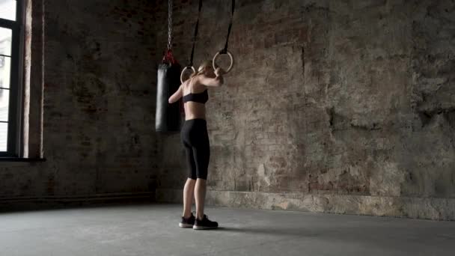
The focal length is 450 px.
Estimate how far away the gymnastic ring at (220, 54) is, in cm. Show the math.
Edge pixels: (226, 51), (226, 73)
Physical size ≈ 21.0 cm
Apparent size = 73 − 51 = 22 px
Distance = focal length × physical size ÷ apparent size = 450 × 21.0 ÷ 22 = 429.5 cm
